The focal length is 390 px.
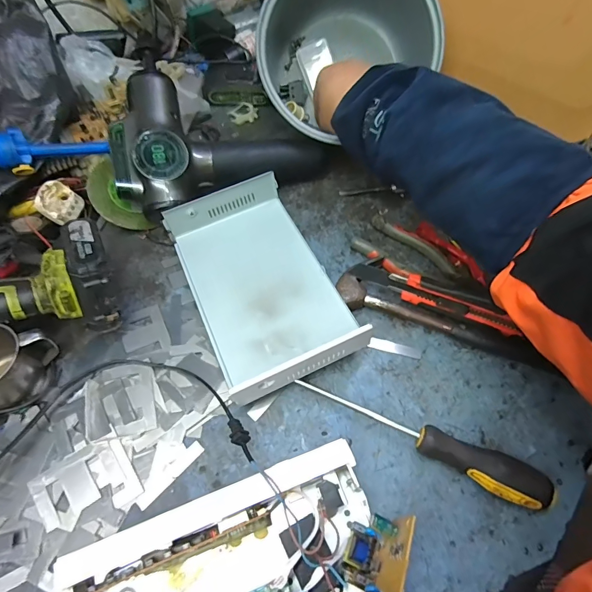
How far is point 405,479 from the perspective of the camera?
13.45 inches

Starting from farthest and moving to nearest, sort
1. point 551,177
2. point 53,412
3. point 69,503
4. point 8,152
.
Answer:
point 8,152 → point 53,412 → point 69,503 → point 551,177

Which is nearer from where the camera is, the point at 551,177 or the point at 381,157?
the point at 551,177

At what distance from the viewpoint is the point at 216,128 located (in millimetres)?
582

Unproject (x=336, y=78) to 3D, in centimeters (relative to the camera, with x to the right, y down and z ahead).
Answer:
(4.6, -24.8, 44.7)

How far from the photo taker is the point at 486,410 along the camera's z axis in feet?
1.217

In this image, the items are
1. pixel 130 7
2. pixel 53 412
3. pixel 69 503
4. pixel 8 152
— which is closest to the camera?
pixel 69 503

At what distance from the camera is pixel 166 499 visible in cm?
33.7

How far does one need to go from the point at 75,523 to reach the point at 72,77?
50.5 centimetres

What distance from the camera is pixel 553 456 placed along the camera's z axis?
349mm

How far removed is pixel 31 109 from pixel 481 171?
47.6cm

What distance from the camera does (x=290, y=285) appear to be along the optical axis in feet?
1.366

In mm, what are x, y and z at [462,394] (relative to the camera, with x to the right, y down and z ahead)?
(161, 95, 379)

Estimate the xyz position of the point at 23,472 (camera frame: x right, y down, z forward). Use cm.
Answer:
(-23.1, 15.0, 33.5)

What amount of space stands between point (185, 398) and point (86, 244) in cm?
16.9

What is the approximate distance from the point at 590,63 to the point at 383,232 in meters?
0.281

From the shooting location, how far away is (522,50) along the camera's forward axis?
467mm

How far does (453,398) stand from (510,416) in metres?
0.052

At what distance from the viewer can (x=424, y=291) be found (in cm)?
39.9

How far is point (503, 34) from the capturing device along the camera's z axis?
470 millimetres

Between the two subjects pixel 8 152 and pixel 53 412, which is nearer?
pixel 53 412

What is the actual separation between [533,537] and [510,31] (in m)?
0.533

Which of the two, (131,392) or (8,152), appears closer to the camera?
(131,392)
